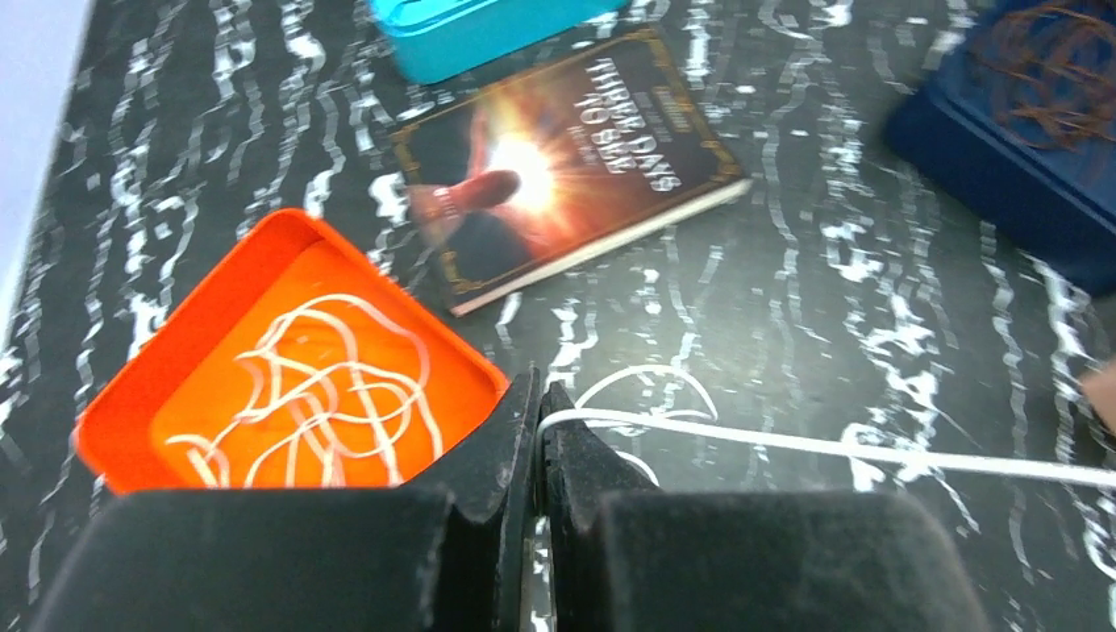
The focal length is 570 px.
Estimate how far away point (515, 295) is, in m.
0.379
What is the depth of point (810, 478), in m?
0.348
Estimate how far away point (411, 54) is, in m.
0.380
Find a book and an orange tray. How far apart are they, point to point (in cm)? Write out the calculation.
Book: pixel (563, 163), depth ≈ 38.2 cm
Orange tray: pixel (175, 394), depth ≈ 37.2 cm
Gap in the image plane ≈ 29.9 cm
Depth gap = 38.2 − 37.2 = 1.0 cm
Distance = √(gap in the image plane² + depth gap²) = √(29.9² + 1.0²) = 29.9 cm
